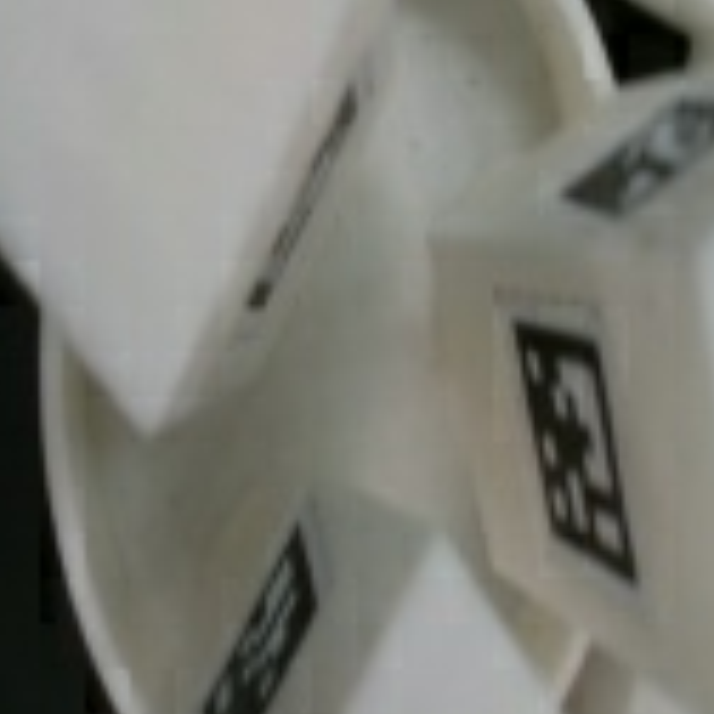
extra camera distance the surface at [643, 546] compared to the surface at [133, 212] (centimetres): 3.0
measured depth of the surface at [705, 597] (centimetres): 9.9
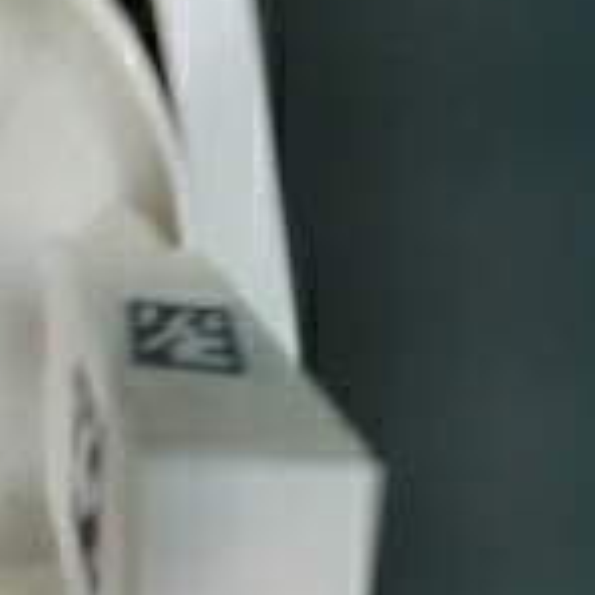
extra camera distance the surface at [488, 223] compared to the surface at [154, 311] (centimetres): 8.6
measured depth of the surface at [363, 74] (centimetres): 19.1
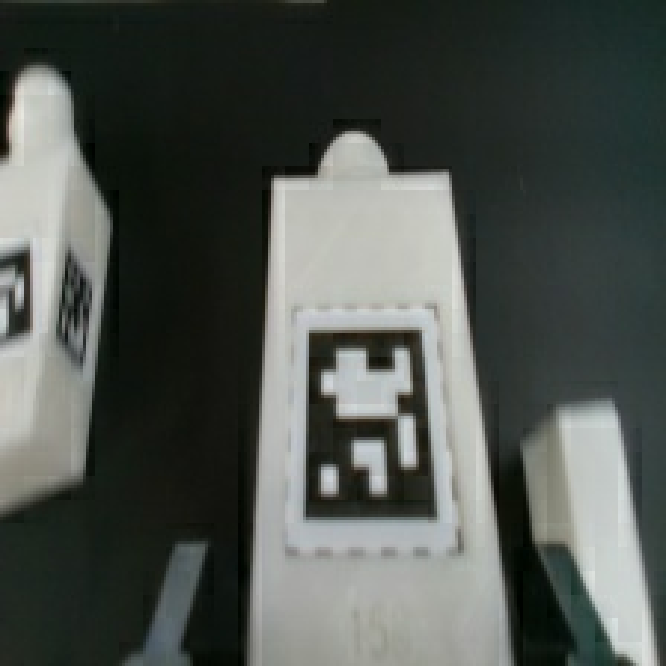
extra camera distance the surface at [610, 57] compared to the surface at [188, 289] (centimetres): 3.4
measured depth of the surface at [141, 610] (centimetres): 16.7
